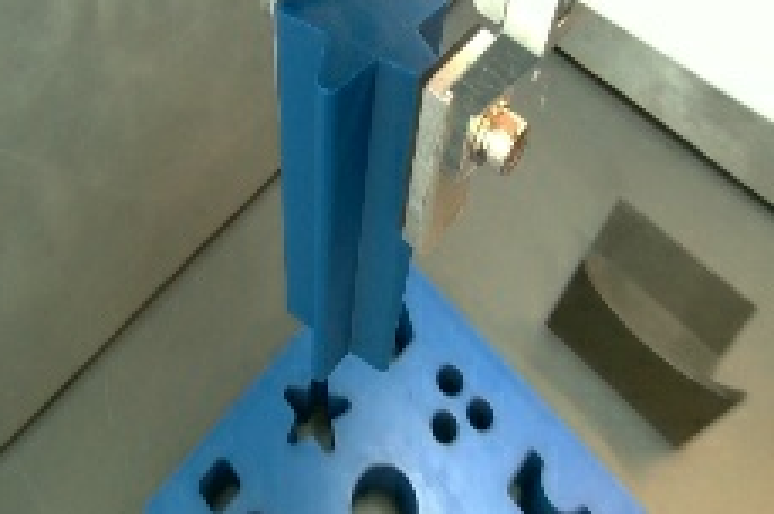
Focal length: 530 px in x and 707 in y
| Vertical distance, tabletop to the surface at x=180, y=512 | 49 millimetres |
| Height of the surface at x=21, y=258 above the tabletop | 69 millimetres |
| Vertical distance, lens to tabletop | 393 millimetres |
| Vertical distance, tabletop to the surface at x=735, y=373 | 0 millimetres |
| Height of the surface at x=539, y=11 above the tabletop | 334 millimetres |
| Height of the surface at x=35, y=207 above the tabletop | 82 millimetres |
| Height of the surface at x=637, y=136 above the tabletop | 0 millimetres |
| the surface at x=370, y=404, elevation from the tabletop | 50 millimetres |
